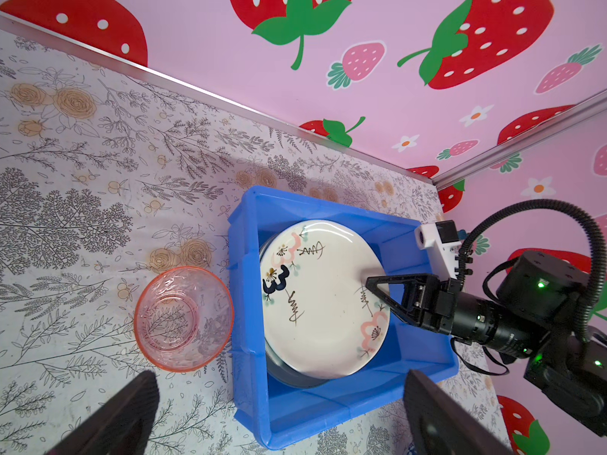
The point at (527,270) appears at a camera distance of 305 millimeters.
The camera sees the point at (209,433) at a depth of 270 millimeters.
Straight-line distance, the point at (209,433) to the point at (106,229): 244 millimeters.
Comparing the pink tumbler at (184,317) with the point at (161,44), the object at greater depth is the point at (161,44).
From the pink tumbler at (184,317) to the point at (161,44) it is 356 millimeters.
The point at (521,300) lies at roughly 309 millimeters from the camera.
Checking the point at (163,37) against the point at (414,151), the farther from the camera turns out to be the point at (414,151).
The estimated depth of the point at (106,229) from the camera is 271 millimeters.
